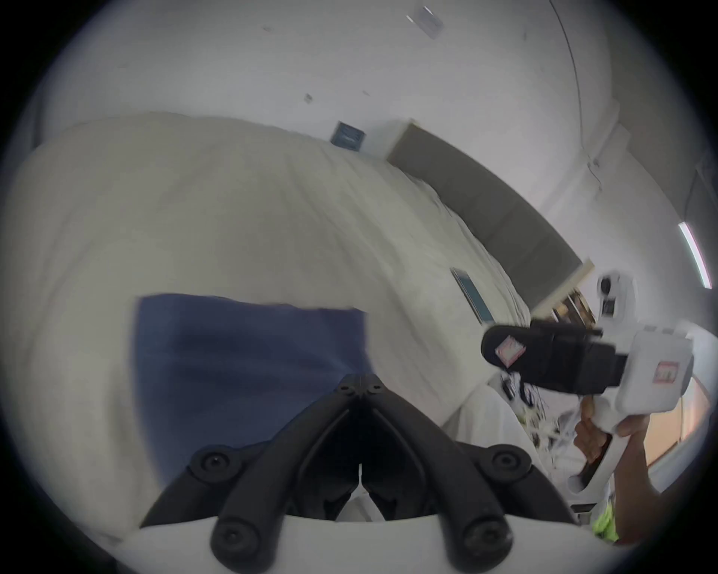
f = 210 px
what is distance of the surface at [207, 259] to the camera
20.4 centimeters
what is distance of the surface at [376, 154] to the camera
119.6 centimeters
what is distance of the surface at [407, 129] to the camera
102.2 centimeters
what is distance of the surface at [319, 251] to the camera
31.2 centimeters
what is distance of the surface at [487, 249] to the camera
73.8 centimeters
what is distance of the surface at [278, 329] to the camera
19.6 centimeters
